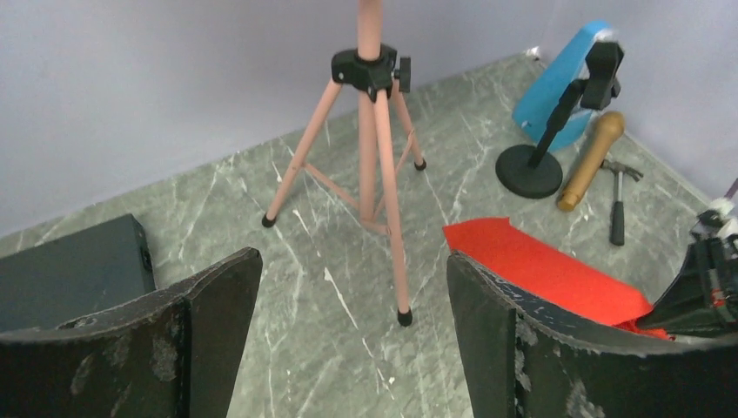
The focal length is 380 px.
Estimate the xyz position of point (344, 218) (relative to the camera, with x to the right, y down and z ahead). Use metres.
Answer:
(-0.037, 0.010, 0.589)

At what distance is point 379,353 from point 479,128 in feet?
1.458

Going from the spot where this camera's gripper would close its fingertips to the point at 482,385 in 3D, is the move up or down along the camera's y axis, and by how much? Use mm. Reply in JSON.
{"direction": "down", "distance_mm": 30}

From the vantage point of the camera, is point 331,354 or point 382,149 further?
point 331,354

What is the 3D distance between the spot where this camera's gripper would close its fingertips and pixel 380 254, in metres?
0.410

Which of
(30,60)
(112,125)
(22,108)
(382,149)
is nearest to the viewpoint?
(382,149)

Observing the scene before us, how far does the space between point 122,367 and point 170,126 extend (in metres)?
0.591

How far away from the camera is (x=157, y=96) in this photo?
0.531m

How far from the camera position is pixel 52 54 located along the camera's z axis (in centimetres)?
44.0

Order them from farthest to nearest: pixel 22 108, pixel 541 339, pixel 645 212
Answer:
pixel 645 212 > pixel 22 108 > pixel 541 339

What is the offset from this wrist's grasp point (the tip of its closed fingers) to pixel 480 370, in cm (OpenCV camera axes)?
(3.8, 2.7, -4.5)

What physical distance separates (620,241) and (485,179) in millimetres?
221

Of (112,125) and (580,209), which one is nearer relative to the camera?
(112,125)

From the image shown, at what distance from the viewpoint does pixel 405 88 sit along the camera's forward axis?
1.103 feet

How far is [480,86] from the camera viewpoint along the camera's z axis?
0.762 meters

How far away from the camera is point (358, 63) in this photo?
322 millimetres

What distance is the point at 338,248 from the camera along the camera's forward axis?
0.561 m

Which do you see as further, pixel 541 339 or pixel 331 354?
pixel 331 354

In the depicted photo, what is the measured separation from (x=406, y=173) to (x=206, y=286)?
0.556 meters

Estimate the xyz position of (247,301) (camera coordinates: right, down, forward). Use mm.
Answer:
(-43, 32, 133)

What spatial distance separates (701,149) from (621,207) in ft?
0.661

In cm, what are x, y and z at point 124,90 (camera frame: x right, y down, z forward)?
(-33.1, -16.5, 50.5)

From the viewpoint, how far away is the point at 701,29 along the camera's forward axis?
1.887ft

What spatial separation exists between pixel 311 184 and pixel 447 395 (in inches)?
14.63

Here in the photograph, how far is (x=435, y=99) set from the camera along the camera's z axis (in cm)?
73.9

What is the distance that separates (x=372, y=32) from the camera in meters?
0.304

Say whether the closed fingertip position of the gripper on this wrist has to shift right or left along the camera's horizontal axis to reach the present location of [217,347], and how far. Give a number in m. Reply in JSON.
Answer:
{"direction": "left", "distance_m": 0.037}
